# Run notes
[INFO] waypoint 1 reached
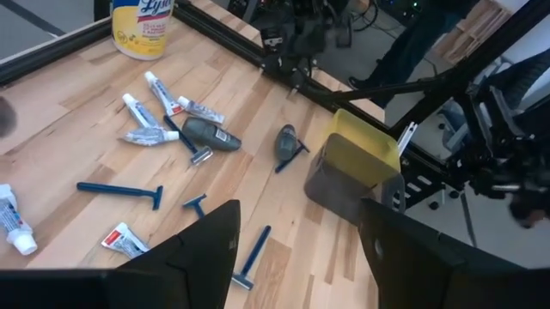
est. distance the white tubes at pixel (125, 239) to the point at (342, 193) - 37.3 cm.
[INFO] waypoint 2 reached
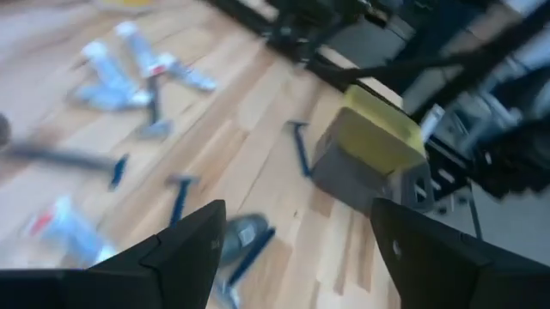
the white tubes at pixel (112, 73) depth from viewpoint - 39.6 cm.
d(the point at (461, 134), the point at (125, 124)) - 219.3 cm.
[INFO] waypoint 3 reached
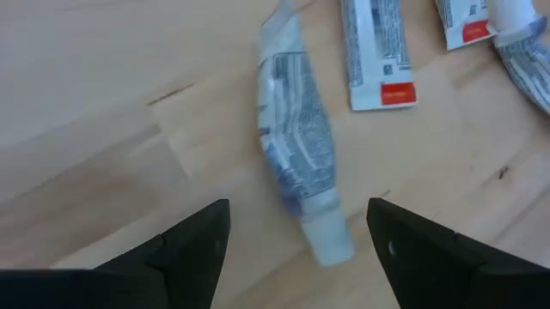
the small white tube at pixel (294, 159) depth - 10.3 cm.
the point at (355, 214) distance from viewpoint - 12.5 cm.
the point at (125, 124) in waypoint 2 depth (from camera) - 37.5 cm.
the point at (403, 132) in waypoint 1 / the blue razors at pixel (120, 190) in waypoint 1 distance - 68.0 cm.
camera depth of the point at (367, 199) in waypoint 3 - 12.8 cm.
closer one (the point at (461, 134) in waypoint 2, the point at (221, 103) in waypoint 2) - The point at (221, 103) in waypoint 2.
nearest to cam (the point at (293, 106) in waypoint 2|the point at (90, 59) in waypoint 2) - The point at (90, 59) in waypoint 2.
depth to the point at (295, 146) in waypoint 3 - 10.4 cm.
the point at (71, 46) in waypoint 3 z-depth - 10.4 cm.
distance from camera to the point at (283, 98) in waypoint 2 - 56.9 cm.
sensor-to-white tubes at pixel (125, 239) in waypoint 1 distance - 37.4 cm.
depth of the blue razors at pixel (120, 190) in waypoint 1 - 41.0 cm.
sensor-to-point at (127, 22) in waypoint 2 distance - 49.3 cm.
